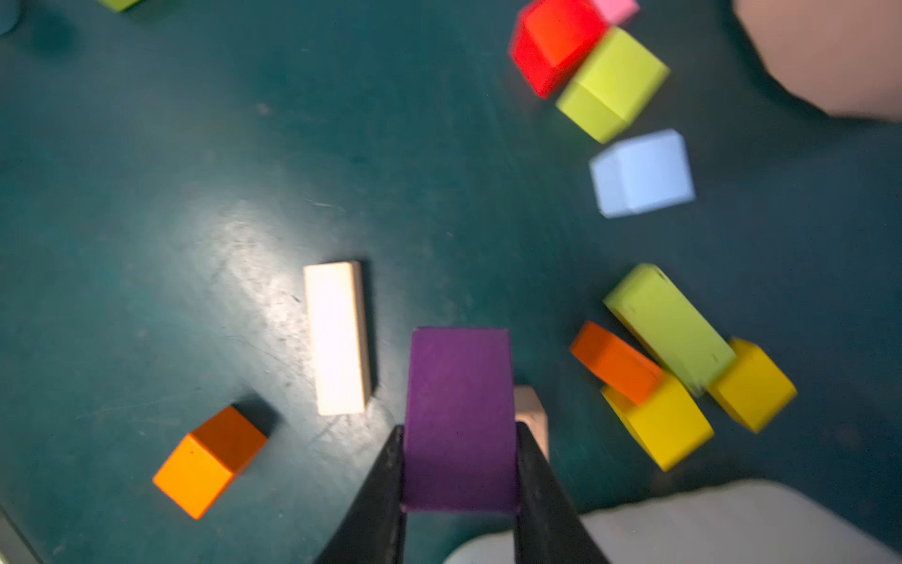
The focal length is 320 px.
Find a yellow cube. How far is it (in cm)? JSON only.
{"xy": [753, 390], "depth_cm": 16.3}
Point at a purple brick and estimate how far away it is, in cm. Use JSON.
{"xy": [458, 427], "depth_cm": 8.3}
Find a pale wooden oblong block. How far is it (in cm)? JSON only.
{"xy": [333, 283], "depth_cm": 16.5}
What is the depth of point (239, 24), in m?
0.177
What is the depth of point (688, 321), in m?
0.163
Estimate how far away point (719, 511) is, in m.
0.160
